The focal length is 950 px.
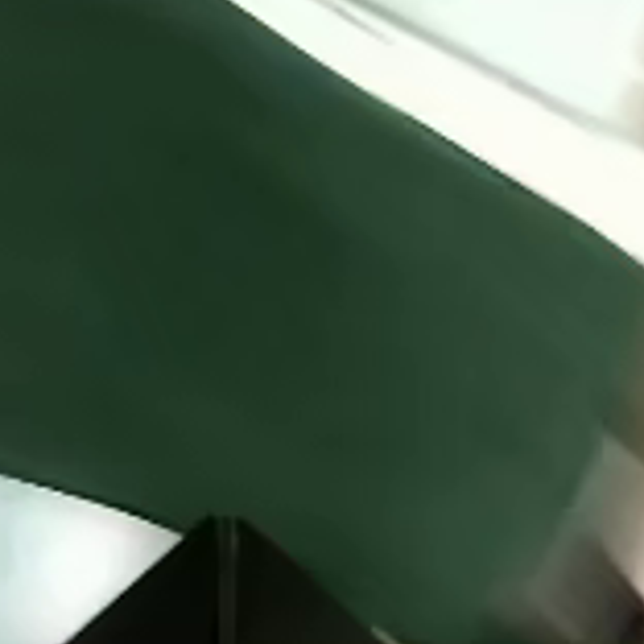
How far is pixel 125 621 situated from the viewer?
0.448ft

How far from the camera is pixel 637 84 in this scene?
39.1 centimetres

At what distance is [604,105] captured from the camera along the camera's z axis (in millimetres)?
390

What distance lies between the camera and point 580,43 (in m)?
0.38

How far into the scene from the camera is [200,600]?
0.15 metres

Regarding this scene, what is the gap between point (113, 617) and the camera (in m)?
0.14
